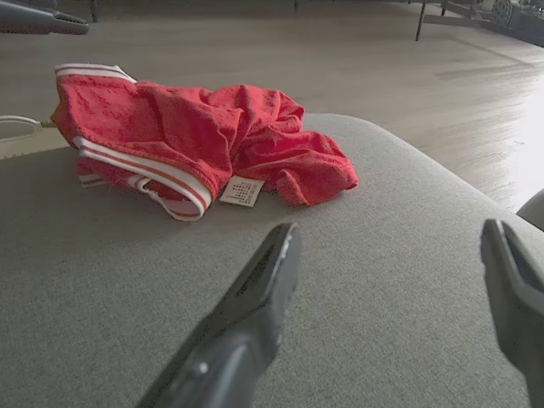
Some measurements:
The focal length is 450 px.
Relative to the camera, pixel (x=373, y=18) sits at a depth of 2.45 m.
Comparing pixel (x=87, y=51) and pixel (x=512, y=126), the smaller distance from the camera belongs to pixel (x=512, y=126).
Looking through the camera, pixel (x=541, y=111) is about 1.58 m away.
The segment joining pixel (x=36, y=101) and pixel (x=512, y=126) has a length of 1.44 m.
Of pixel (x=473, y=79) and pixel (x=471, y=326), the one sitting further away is pixel (x=473, y=79).
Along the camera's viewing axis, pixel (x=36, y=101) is 1.35 m out.
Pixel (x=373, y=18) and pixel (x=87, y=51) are 1.50 m apart.
